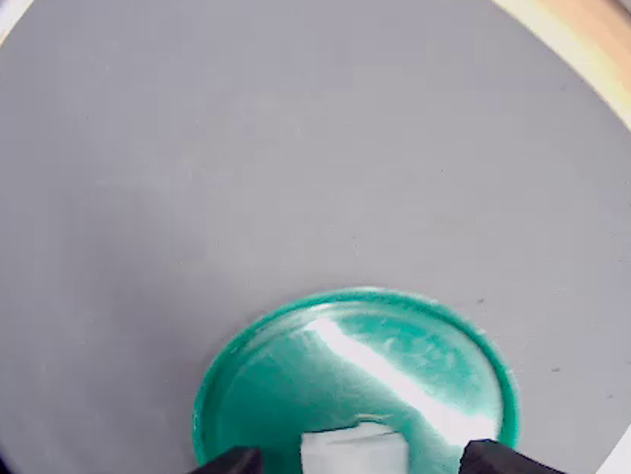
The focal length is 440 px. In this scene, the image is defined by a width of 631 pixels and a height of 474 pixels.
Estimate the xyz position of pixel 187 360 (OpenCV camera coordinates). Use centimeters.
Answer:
(-3.4, 3.2, 10.3)

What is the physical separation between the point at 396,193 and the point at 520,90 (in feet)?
0.182

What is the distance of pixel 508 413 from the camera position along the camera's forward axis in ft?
0.314

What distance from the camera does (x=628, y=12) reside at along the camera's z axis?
13.0 cm

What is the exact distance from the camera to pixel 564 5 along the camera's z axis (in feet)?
0.413

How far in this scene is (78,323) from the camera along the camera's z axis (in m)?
0.104

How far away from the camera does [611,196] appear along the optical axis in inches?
4.36

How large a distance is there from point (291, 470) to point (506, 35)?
151mm

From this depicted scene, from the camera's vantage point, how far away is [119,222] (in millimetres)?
110

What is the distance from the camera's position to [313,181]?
0.365 ft

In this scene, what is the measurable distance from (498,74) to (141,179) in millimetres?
113

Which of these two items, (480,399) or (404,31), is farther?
(404,31)

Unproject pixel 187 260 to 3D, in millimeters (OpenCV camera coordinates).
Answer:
(-34, 6, 108)

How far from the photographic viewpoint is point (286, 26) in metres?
0.120

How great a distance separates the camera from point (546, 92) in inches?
4.59

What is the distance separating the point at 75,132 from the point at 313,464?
12.3 centimetres

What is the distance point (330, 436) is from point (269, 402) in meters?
0.017

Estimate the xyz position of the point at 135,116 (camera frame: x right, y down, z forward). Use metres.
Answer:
(-0.057, -0.036, 0.115)

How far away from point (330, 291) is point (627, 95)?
5.47 inches

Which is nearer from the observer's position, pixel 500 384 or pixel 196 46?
pixel 500 384
